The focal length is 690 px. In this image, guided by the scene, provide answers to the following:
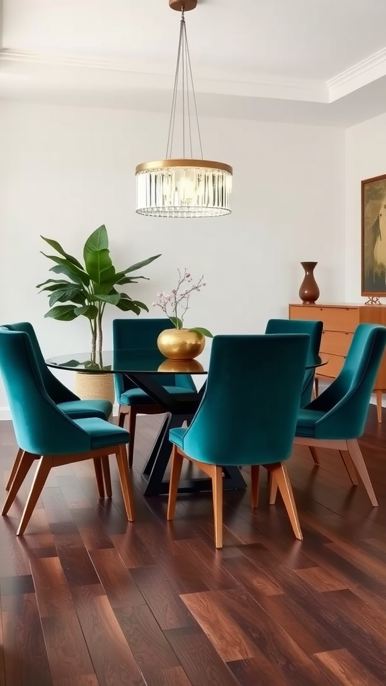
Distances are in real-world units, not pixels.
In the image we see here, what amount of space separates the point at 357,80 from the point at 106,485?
3.80 m

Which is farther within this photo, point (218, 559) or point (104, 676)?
point (218, 559)

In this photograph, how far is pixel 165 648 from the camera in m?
2.16

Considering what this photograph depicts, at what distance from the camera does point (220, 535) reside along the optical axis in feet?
9.89

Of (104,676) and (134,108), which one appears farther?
(134,108)

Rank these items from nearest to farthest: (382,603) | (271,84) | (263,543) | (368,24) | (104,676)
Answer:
(104,676), (382,603), (263,543), (368,24), (271,84)

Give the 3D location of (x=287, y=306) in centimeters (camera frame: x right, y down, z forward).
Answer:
(94, -36, 688)

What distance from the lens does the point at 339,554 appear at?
2932mm

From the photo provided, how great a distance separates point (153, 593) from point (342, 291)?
16.6 feet

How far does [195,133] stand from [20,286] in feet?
7.05

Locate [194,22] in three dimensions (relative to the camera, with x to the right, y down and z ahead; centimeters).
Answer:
(1, -215, 462)

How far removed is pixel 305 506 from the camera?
141 inches

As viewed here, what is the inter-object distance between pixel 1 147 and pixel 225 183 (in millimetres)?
2677

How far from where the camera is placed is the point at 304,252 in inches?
272

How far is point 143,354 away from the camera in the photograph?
13.8 ft

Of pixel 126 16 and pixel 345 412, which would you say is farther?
pixel 126 16

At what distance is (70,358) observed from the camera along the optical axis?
3986 mm

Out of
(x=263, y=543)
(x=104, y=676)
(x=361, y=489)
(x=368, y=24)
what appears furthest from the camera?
(x=368, y=24)

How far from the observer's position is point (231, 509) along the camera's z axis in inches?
139

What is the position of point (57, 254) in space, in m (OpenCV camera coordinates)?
(-1.20, -0.78, 6.13)

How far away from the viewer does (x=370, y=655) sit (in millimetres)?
2121

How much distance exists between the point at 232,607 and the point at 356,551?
2.53ft

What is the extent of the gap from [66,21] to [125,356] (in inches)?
92.1
